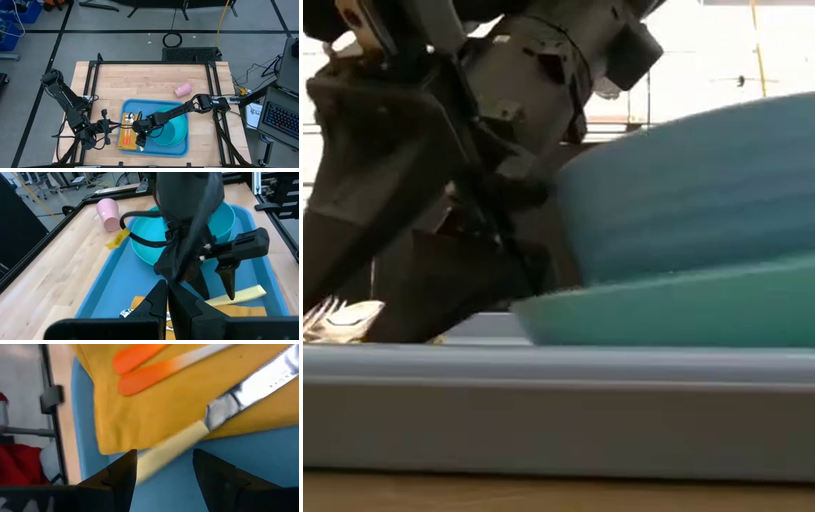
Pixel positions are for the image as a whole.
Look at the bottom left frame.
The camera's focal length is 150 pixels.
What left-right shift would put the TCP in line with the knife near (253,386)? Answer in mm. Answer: Right 48 mm.
